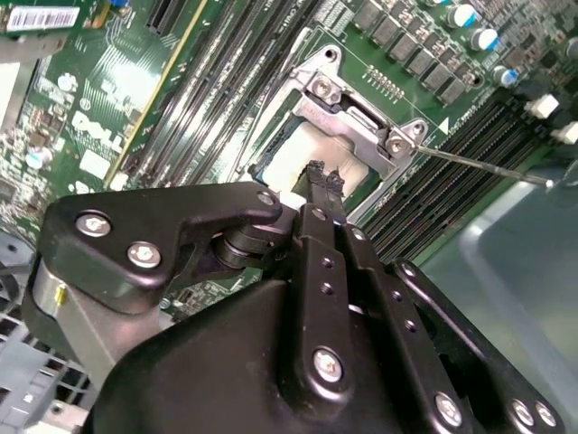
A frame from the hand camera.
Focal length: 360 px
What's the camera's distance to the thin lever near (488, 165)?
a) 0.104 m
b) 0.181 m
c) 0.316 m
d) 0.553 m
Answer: b
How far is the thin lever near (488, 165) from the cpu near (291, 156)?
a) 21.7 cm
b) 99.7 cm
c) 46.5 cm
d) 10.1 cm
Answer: d
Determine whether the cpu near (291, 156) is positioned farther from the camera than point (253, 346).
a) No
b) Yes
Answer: b
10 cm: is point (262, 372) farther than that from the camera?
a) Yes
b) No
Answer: b
